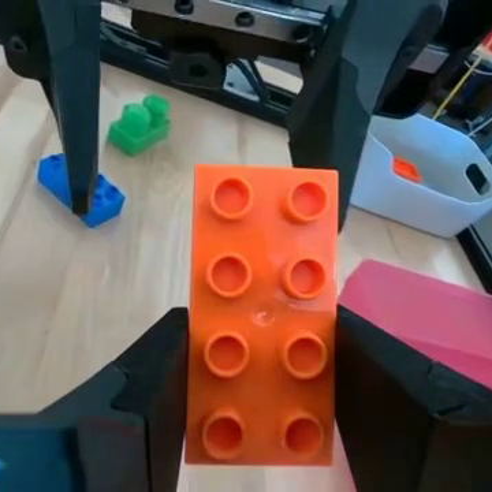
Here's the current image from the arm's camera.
Input: How far should the blue block at (x=107, y=202) move left/right, up/down and forward/back, in the camera's frame, to reach where the small green two-stud block at (x=141, y=129) is? In metres, please. A rough figure will do.
Output: Right 0.01m, up 0.07m, forward 0.07m
Input: Which side of the orange block at (x=261, y=312) is the small green two-stud block at (x=141, y=129) on in the image, left or right?
Output: Left
Input: Can you confirm whether the orange block at (x=261, y=312) is narrower than 0.02m?
Output: Nope
Input: Does the small green two-stud block at (x=141, y=129) have a width above 0.02m?
Output: Yep
Input: The orange block at (x=261, y=312) stays put while the blue block at (x=107, y=202) is moved to it. Is that move closer to the camera or farther from the camera?
Output: Closer
Input: Assuming the orange block at (x=261, y=312) stays put, should the small green two-stud block at (x=141, y=129) be carried down or up in the picture to reach it?
Output: Down
